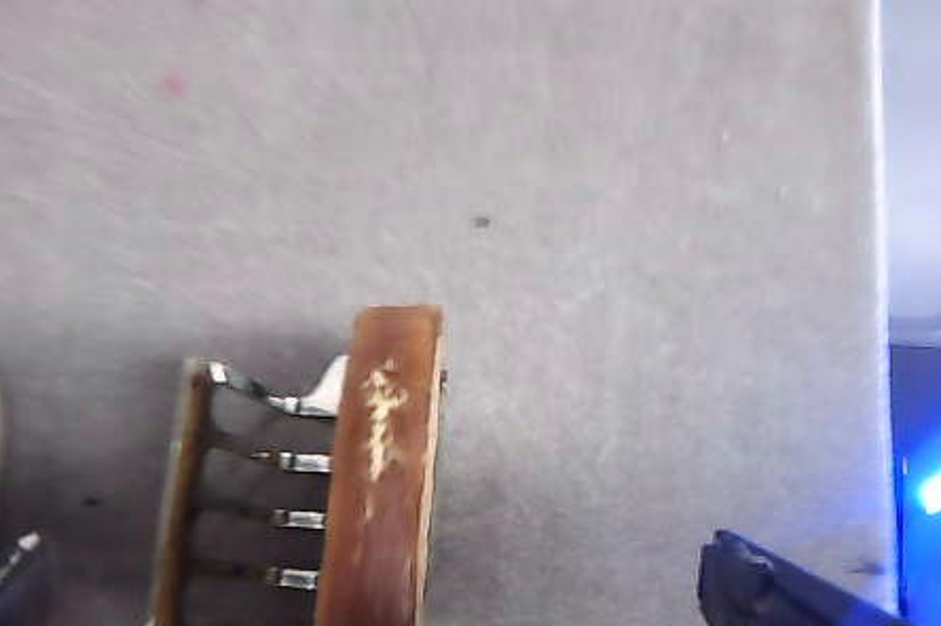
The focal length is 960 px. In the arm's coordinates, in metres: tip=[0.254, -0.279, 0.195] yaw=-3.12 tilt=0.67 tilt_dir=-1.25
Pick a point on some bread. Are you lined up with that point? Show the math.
Bread: at (379, 565)
Where the gripper would land if it went straight down: (437, 584)
Offset right in the image: about -0.010 m
Offset up in the image: about 0.003 m
Image right, in the arm's axes = (cos(yaw), sin(yaw)) = (cos(-3.12), sin(-3.12)) = (-1.000, -0.022)
Image up, in the arm's axes = (-sin(yaw), cos(yaw)) = (0.022, -1.000)
Move = offset right * image right + offset up * image up = -0.010 * (-1.000, -0.022) + 0.003 * (0.022, -1.000) = (0.010, -0.003) m
Goal = tip + move = (0.254, -0.279) + (0.010, -0.003) = (0.264, -0.282) m
Distance to move = sqrt(0.010^2 + (-0.003)^2) = 0.010 m
Lined up (within 0.02 m)? 0.010 < 0.02, so yes
